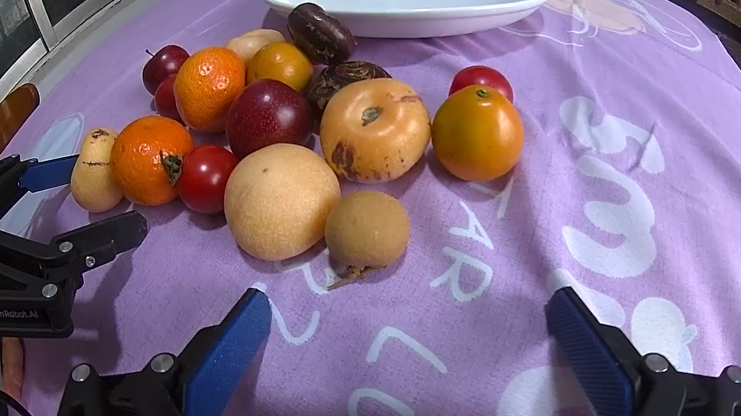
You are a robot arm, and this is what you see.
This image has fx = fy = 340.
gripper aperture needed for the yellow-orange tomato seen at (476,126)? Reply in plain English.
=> Around 1.4 in, I'd say.
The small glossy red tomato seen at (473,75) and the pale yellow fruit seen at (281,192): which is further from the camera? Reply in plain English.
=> The small glossy red tomato is further.
